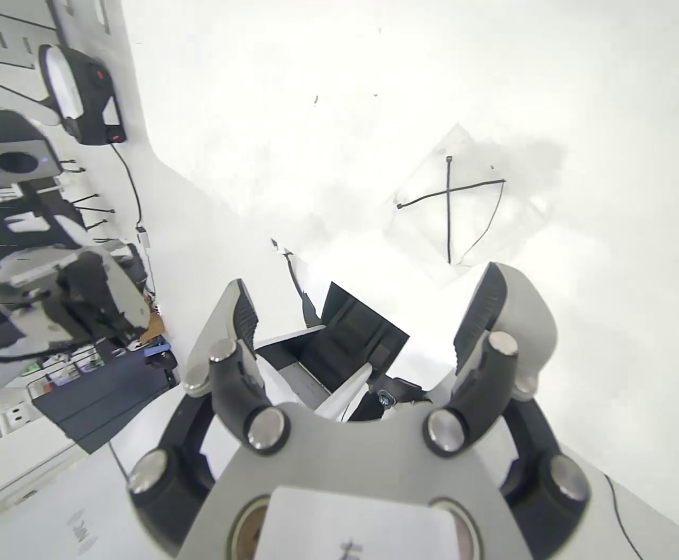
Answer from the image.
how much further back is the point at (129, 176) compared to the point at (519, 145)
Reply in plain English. Approximately 232.7 centimeters.
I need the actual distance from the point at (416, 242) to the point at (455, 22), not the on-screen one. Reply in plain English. About 17.7 centimeters.
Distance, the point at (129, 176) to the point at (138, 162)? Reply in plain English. I get 46.5 centimeters.
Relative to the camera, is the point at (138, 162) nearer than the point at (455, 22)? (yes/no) No
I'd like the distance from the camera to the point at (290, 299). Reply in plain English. 162.2 centimeters or so.
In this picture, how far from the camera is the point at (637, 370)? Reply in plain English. Maybe 18.6 centimeters.
